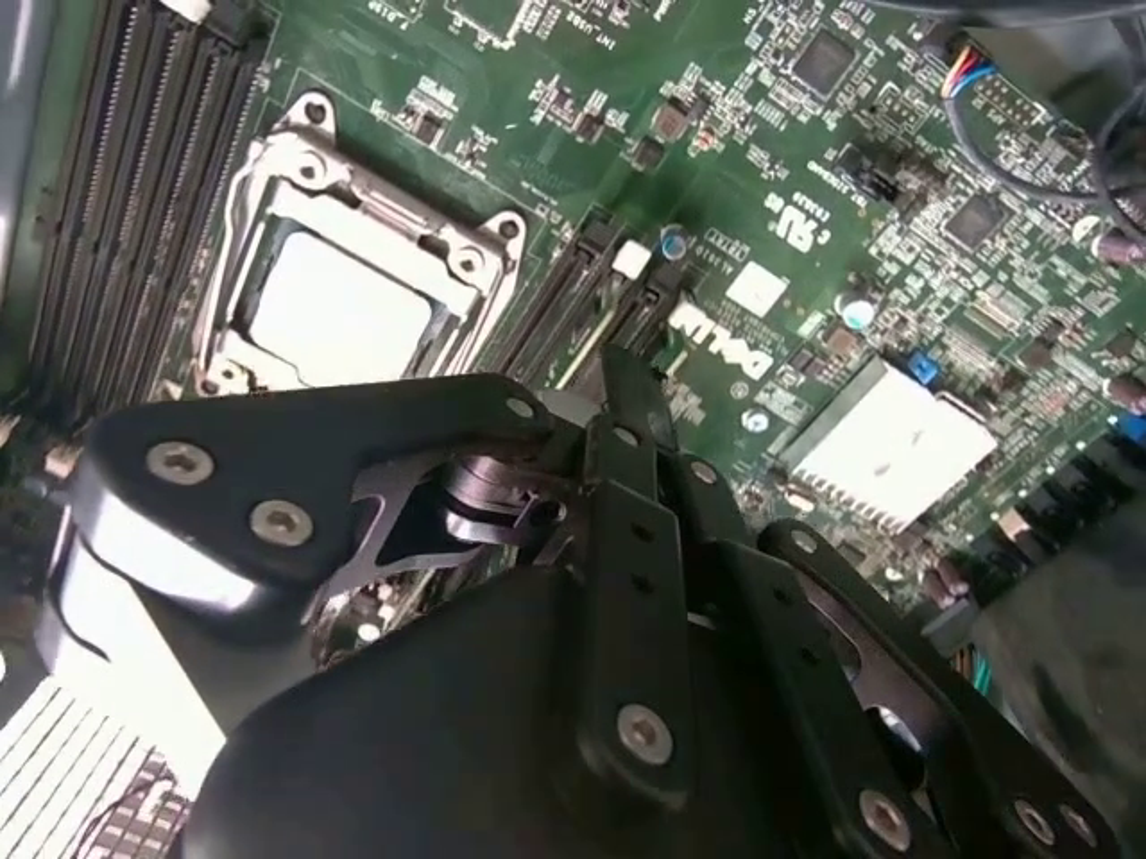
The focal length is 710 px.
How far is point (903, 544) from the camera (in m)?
0.239
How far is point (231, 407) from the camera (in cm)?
8.7
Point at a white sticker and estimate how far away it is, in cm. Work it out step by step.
Position in the image: (758, 287)
Edge pixels: (738, 277), (775, 302)
Apparent size = √((775 - 738)² + (302 - 277)²) = 45 px
Physical size ≈ 1.3 cm
Depth = focal length · physical size / apparent size = 710 · 1.3 / 45 = 20.5 cm
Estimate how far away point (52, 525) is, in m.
0.258
